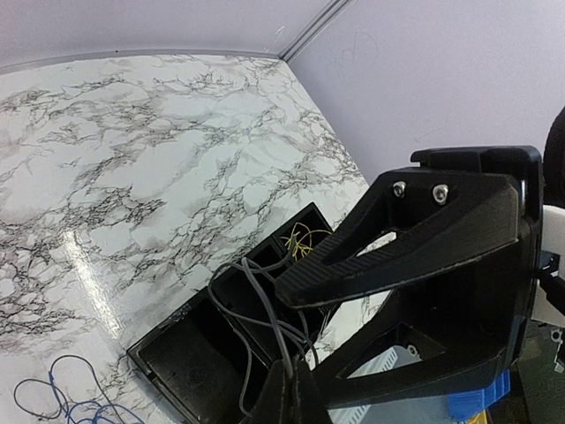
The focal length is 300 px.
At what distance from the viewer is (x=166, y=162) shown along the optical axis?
440 millimetres

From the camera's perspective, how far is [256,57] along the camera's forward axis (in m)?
0.73

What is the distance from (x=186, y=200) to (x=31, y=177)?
237 millimetres

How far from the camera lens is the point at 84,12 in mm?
334

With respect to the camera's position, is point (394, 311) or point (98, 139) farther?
point (98, 139)

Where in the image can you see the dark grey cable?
(279, 340)

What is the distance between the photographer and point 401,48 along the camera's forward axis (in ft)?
2.19

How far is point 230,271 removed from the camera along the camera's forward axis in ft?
1.14

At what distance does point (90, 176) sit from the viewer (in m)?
0.35

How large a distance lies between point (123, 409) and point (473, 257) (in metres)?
0.38

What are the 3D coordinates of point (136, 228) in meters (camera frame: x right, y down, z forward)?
(-0.206, 0.014, 0.369)

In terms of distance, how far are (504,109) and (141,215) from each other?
2.609ft

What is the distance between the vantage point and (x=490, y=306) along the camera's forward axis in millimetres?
92

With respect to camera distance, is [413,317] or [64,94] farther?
[64,94]

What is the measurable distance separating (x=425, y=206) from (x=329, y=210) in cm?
54.7

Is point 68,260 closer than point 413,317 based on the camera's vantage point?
No

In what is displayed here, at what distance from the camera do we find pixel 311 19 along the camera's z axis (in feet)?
2.42

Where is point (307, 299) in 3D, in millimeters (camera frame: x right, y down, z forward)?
(5, 22, 77)
